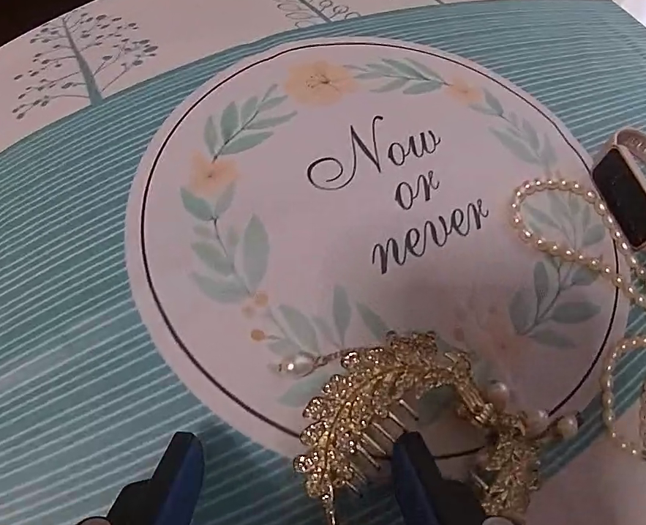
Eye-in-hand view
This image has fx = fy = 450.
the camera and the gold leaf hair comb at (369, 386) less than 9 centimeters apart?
No

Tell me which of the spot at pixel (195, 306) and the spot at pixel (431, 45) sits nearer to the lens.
The spot at pixel (195, 306)

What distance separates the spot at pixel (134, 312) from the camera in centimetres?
Roughly 14.1 centimeters

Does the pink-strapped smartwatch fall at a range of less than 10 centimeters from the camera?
No

